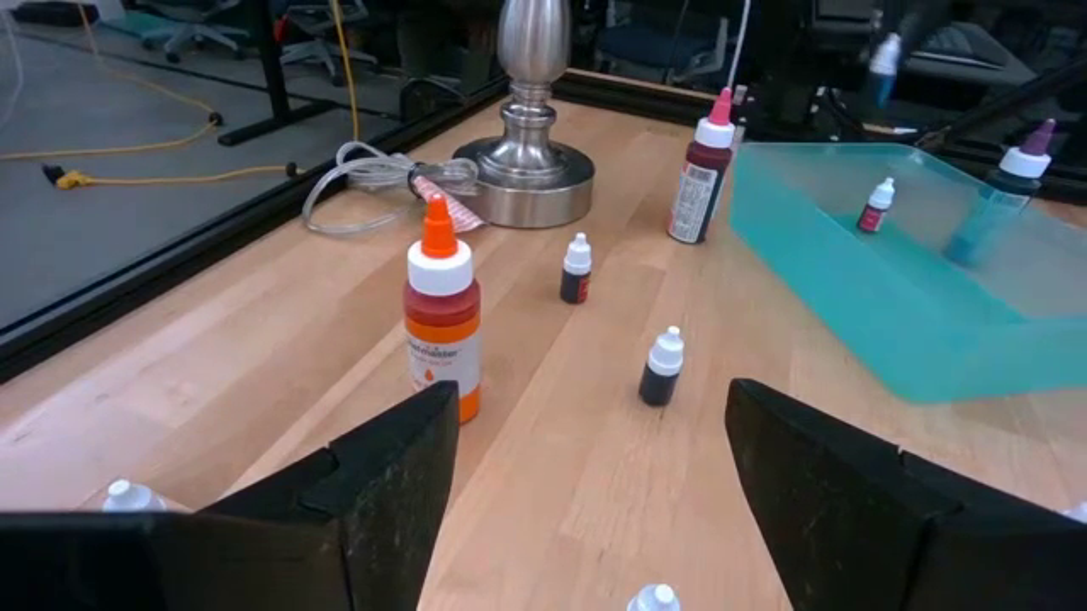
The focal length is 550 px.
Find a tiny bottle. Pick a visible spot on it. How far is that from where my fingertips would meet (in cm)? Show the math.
Where the fingertips would meet: pixel (599, 408), depth ≈ 11.0 cm
Tiny bottle: pixel (580, 252), depth ≈ 35.8 cm
Forward = object depth − fingertip depth = 35.8 − 11.0 = 24.8 cm
Right of the fingertips ≈ 1.0 cm
Down from the fingertips ≈ -5.8 cm
Total distance = √(forward² + right² + down²) = √(24.8² + 1.0² + (-5.8)²) = 25.5 cm
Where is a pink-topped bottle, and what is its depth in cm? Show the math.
Position in the image: (707, 162)
Edge pixels: (685, 241), (727, 88)
Size in the image = √((727 − 685)² + (241 − 88)²) = 159 px
True size ≈ 11.9 cm
Distance = focal length × true size ÷ size in the image = 550 × 11.9 ÷ 159 = 41.2 cm
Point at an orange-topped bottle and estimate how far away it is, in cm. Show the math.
Position in the image: (439, 287)
Edge pixels: (405, 308), (479, 308)
Size in the image = 479 − 405 = 74 px
True size ≈ 3.3 cm
Distance = focal length × true size ÷ size in the image = 550 × 3.3 ÷ 74 = 24.5 cm
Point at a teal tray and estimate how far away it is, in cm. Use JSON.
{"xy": [963, 331], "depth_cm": 28.6}
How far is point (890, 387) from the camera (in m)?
0.336
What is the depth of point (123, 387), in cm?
28.5
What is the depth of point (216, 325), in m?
0.330
